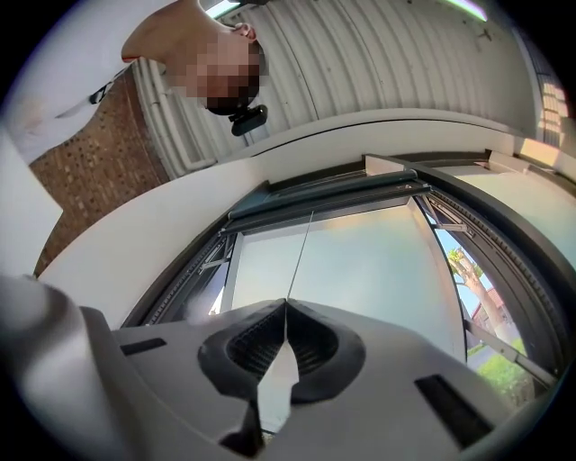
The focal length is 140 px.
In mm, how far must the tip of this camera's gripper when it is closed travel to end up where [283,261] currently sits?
436

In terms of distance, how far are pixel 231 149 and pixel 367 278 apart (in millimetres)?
1760

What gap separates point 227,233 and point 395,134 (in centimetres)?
143.6

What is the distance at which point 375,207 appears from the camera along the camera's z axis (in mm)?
489

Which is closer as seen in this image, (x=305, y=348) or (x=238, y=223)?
(x=305, y=348)

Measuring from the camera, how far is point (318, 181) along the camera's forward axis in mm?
1110

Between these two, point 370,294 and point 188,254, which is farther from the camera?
point 188,254

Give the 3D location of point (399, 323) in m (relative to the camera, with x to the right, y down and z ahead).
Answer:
(0.314, 0.257, 0.276)

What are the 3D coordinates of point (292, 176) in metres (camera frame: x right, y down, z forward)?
(0.038, -0.514, 1.202)

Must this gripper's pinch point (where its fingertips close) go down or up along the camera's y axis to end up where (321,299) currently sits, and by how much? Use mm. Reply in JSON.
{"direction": "down", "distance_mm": 163}

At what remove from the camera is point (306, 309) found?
8.9 cm

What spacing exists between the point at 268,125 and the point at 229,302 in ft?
5.148

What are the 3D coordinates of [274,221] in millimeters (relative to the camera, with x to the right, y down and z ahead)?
(-59, -49, 573)

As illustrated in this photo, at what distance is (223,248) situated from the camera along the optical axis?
0.554 metres

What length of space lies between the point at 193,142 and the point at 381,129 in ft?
6.832

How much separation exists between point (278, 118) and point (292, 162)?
56.4cm

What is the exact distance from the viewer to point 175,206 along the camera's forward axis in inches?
16.82

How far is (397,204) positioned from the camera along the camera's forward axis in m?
0.460

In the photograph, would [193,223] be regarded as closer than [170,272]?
No

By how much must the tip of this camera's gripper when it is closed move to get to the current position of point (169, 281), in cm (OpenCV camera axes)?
(-36.0, 9.9, 22.4)

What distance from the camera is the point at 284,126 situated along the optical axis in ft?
3.906

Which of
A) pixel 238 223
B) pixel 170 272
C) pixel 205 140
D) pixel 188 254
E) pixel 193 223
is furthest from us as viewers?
pixel 205 140

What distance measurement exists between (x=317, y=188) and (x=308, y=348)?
529 millimetres

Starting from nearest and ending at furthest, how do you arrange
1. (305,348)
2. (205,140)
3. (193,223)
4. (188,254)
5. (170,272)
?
(305,348) < (170,272) < (188,254) < (193,223) < (205,140)

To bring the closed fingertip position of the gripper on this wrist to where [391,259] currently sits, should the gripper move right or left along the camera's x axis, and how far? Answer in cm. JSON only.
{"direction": "right", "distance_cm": 35.1}

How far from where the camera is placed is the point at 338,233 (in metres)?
0.512

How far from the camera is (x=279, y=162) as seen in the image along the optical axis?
1.140 meters
